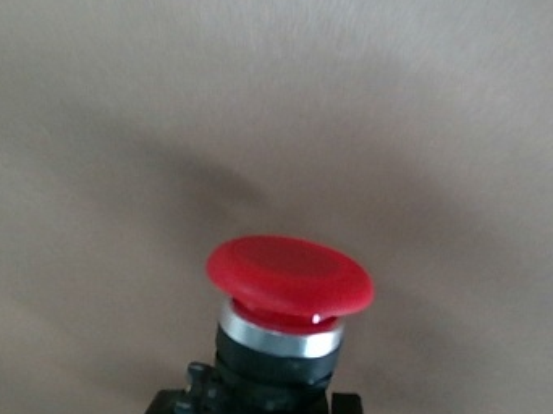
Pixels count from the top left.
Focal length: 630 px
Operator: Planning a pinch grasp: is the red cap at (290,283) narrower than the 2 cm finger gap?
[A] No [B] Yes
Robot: A
